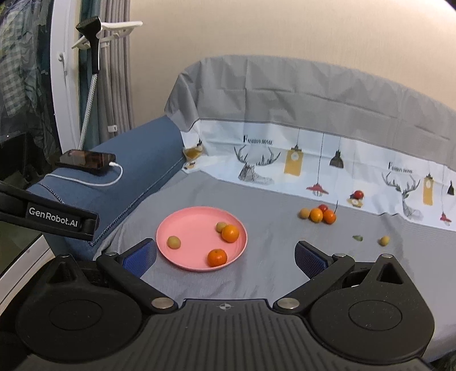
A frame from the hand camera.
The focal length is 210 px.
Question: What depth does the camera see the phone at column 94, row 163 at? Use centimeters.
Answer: 41.7cm

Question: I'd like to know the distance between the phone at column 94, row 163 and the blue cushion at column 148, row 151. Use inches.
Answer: 7.6in

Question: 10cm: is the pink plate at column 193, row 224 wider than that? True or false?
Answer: true

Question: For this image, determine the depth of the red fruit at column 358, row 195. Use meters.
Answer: 0.625m

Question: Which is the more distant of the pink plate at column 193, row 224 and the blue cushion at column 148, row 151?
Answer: the blue cushion

